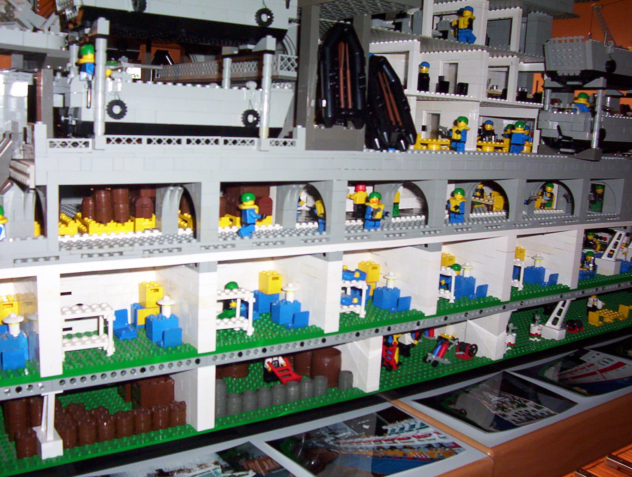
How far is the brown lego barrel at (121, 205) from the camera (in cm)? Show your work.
Opposite edges: (119, 188), (122, 223)
True size ~ 3.1 cm
Size in the image = sqrt((122 - 119)**2 + (223 - 188)**2) = 35 px
Focal length ~ 790 px
Distance from the camera = focal length * true size / size in the image = 790 * 3.1 / 35 = 70.0 cm
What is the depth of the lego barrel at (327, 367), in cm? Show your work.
Opposite edges: (329, 346), (329, 387)
True size ~ 4.1 cm
Size in the image = 387 - 346 = 41 px
Distance from the camera = focal length * true size / size in the image = 790 * 4.1 / 41 = 79.0 cm
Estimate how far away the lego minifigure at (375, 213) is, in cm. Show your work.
Opposite edges: (375, 191), (372, 228)
True size ~ 3.6 cm
Size in the image = sqrt((375 - 372)**2 + (228 - 191)**2) = 37 px
Distance from the camera = focal length * true size / size in the image = 790 * 3.6 / 37 = 76.9 cm
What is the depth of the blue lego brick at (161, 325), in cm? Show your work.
Opposite edges: (145, 327), (178, 327)
True size ~ 2.8 cm
Size in the image = 178 - 145 = 33 px
Distance from the camera = focal length * true size / size in the image = 790 * 2.8 / 33 = 67.0 cm
